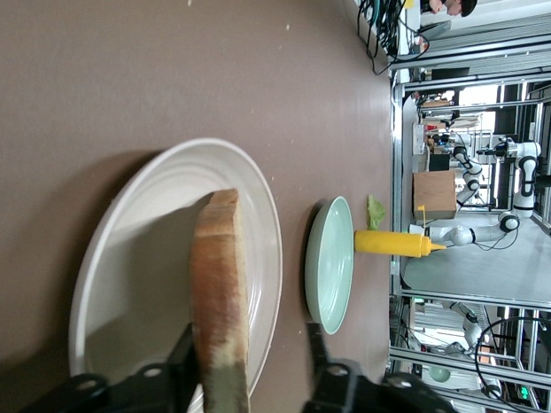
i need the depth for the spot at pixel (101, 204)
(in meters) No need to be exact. approximately 0.18m
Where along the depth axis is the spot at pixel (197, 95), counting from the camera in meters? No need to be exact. approximately 0.25m
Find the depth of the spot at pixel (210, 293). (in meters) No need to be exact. approximately 0.13m
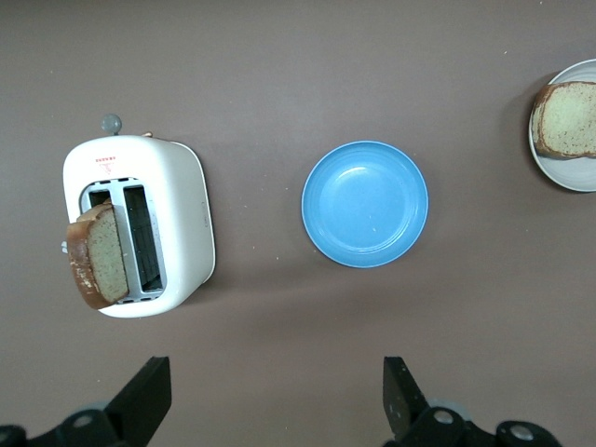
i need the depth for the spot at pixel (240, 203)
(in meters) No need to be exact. approximately 0.59m
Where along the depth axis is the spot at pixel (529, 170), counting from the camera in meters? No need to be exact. approximately 0.58m
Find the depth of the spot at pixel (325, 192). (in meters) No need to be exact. approximately 0.58m
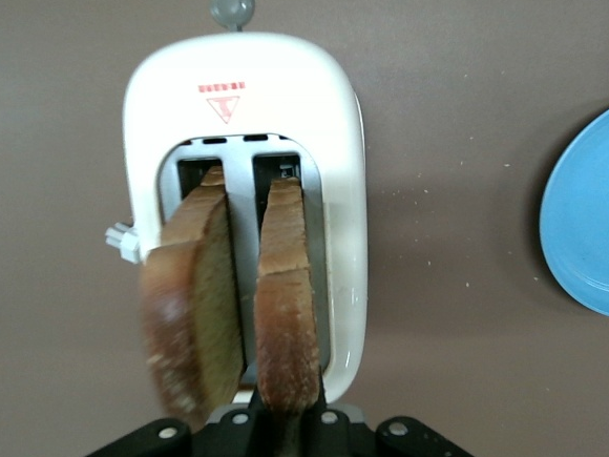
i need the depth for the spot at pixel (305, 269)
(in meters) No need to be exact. approximately 0.14m
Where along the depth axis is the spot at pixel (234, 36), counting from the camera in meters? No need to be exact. approximately 0.20m
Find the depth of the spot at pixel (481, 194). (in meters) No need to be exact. approximately 0.36m
